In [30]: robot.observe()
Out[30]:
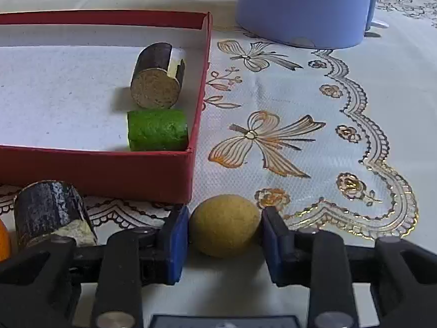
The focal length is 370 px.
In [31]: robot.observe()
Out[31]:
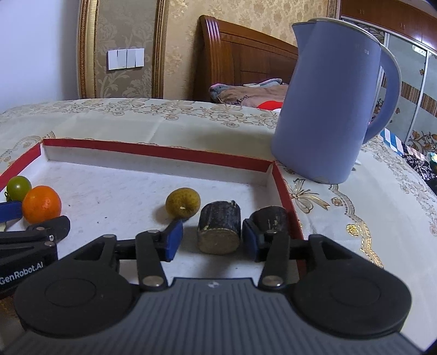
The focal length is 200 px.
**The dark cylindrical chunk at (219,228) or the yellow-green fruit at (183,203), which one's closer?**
The dark cylindrical chunk.

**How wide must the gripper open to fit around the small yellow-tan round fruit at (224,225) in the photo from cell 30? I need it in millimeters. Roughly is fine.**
24 mm.

